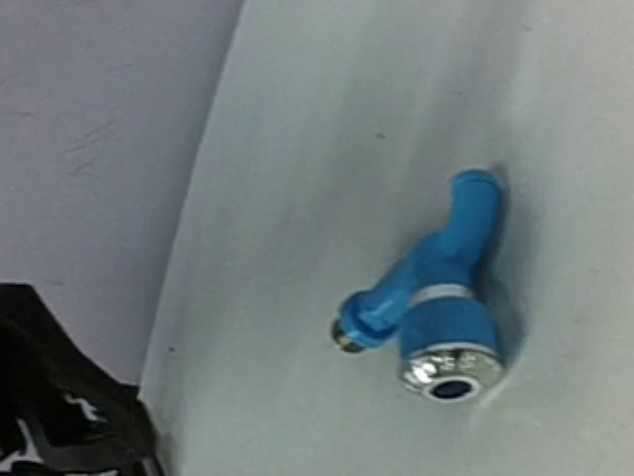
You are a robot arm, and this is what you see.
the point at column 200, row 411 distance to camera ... 528 millimeters.
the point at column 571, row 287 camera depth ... 225 millimeters.
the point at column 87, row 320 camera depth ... 684 millimeters.
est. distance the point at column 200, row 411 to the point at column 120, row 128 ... 298 millimeters.
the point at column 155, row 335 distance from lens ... 680 millimeters.
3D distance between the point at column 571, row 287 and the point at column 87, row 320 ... 573 millimeters.
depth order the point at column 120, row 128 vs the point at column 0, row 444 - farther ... The point at column 120, row 128.
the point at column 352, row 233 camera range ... 367 millimeters.
